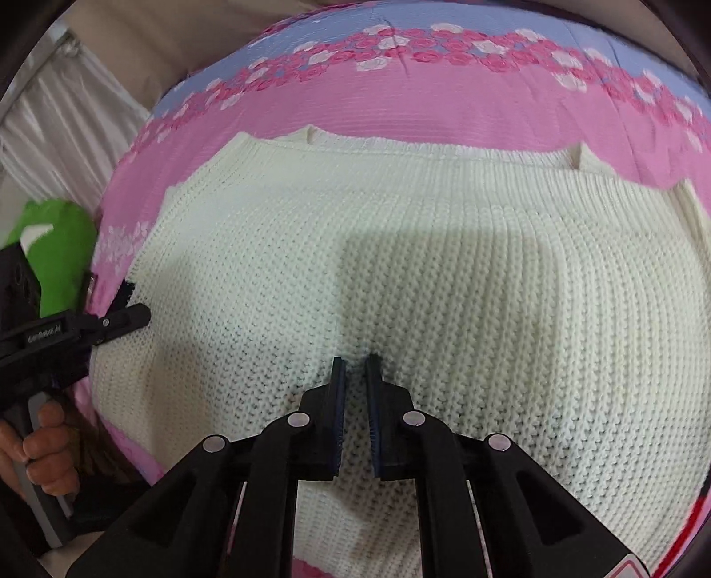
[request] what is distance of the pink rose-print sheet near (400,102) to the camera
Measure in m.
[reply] Somewhere near 0.167 metres.
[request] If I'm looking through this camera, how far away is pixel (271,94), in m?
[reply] Pixel (271,94) sits about 0.228 metres away.
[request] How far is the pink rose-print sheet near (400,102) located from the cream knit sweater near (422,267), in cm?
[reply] Somewhere around 14.7 centimetres.
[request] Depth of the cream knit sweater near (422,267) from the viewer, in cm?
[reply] Its depth is about 10.8 centimetres.
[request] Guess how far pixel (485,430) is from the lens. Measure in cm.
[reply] Around 8.4 centimetres.
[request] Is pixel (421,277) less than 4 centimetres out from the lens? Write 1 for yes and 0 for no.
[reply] 0
